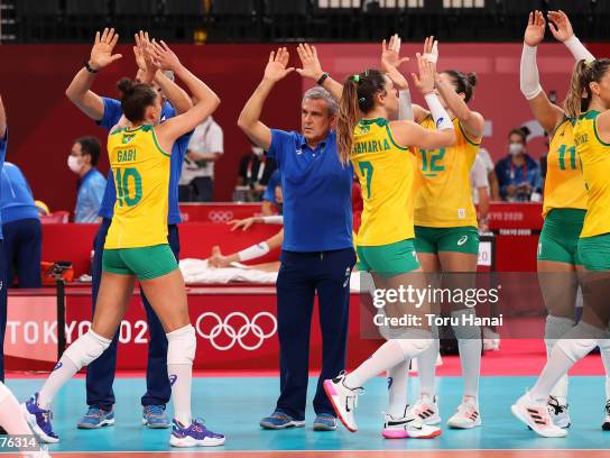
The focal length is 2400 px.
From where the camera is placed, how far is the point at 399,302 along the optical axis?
1295 cm

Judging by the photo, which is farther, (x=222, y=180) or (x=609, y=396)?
(x=222, y=180)

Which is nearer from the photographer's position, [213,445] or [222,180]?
[213,445]

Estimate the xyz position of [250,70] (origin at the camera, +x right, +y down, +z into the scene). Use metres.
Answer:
(-0.76, -2.21, 33.47)

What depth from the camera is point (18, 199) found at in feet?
65.4

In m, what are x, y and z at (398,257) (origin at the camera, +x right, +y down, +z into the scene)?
(0.51, 0.15, 13.01)

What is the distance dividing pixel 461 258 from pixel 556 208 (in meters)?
0.64

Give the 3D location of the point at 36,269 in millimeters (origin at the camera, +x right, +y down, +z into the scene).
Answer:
(-2266, 345, 20275)

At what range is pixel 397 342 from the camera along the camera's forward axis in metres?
13.0

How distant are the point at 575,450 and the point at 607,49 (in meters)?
20.9

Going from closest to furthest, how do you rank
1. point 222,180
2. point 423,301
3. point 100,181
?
point 423,301 < point 100,181 < point 222,180

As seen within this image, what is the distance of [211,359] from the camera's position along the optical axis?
1926 centimetres

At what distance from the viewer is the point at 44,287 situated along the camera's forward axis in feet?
67.1

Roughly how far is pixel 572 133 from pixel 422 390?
1733 millimetres

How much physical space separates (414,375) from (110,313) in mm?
6153

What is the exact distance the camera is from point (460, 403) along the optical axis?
15.8 metres

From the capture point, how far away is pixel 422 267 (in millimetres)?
14182

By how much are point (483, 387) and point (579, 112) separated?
166 inches

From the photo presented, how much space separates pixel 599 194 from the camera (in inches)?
520

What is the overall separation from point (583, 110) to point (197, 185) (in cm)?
1739

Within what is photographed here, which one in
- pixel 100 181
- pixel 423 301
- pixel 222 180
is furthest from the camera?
pixel 222 180

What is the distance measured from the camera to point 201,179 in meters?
30.8
